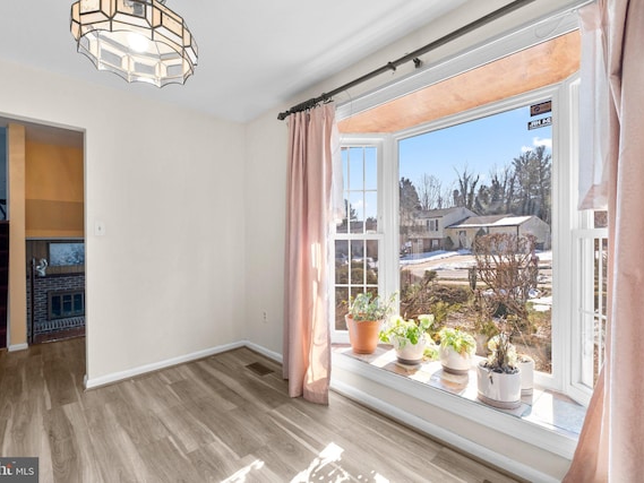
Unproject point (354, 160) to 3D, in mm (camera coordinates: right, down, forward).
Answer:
(275, -685, 2654)

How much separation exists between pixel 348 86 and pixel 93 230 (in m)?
2.22

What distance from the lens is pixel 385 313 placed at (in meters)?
2.42

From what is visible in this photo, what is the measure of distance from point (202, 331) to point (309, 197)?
5.91 feet

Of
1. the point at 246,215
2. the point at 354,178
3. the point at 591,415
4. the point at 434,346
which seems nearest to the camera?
the point at 591,415

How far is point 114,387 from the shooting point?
2.46 m

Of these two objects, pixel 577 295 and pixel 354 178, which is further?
pixel 354 178

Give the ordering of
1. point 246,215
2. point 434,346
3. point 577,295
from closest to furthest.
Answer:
point 577,295, point 434,346, point 246,215

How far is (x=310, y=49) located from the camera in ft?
6.72

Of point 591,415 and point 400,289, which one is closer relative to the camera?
point 591,415

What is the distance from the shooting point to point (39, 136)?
11.4ft

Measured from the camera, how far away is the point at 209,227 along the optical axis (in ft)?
10.3

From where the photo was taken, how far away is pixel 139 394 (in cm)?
236

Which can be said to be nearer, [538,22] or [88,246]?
[538,22]

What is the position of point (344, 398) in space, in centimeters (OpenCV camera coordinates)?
(16, 113, 227)

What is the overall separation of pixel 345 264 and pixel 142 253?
176 cm

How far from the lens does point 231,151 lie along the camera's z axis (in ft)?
10.8

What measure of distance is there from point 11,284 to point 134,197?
195 cm

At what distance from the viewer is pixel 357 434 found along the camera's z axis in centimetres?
186

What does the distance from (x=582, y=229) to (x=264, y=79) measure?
2299 mm

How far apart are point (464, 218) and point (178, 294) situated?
254cm

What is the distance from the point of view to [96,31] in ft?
3.61

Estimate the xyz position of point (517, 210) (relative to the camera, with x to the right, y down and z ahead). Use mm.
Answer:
(1228, -192, 1978)
